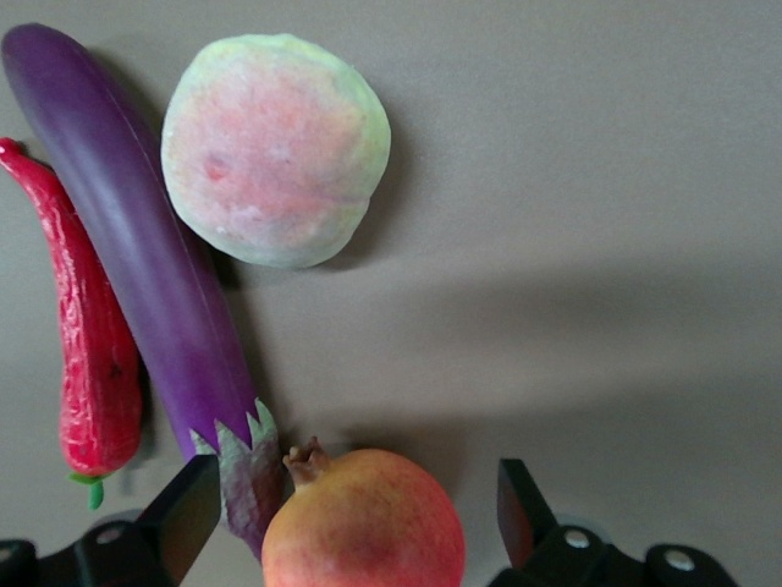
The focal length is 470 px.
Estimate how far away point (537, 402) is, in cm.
20.2
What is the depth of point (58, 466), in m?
0.247
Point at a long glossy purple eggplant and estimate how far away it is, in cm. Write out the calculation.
Location: (102, 147)
Endpoints: (118, 298), (207, 256)
Apparent span = √((207 - 118)² + (298 - 256)²) = 98 px
Actual span ≈ 3.7 cm
Depth = focal length × actual span / apparent span = 470 × 3.7 / 98 = 17.7 cm
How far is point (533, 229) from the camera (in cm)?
19.3
